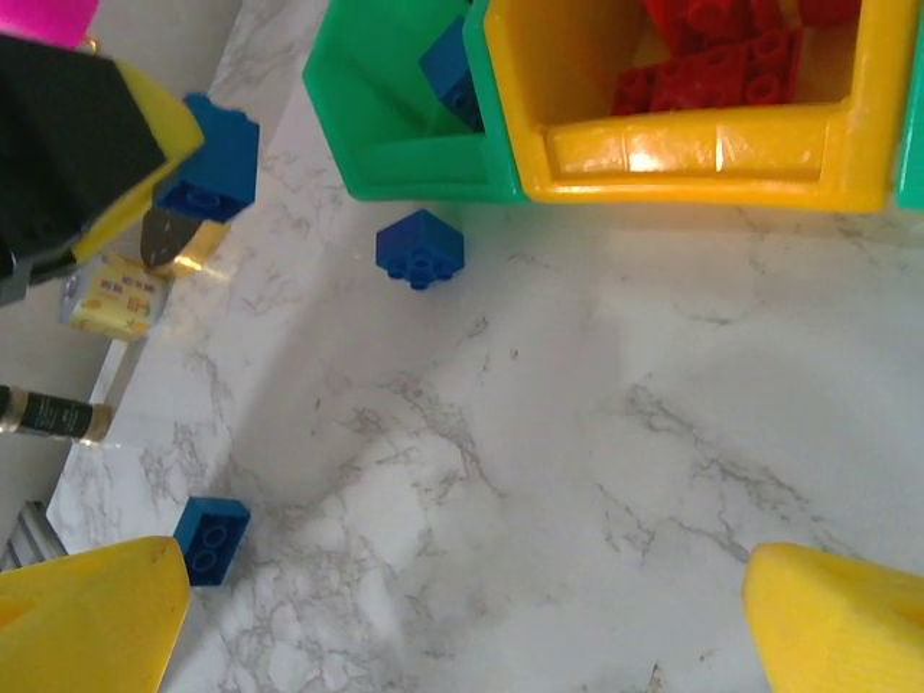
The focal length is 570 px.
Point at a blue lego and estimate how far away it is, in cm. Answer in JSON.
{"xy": [422, 251], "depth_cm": 26.6}
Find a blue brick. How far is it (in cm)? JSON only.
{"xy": [212, 186], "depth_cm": 22.3}
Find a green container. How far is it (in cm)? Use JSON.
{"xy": [399, 145], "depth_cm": 26.6}
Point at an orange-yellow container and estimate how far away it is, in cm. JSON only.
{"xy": [816, 152], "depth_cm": 15.1}
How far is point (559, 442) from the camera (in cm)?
22.3
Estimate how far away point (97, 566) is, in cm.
7.9
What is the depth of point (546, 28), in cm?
20.6
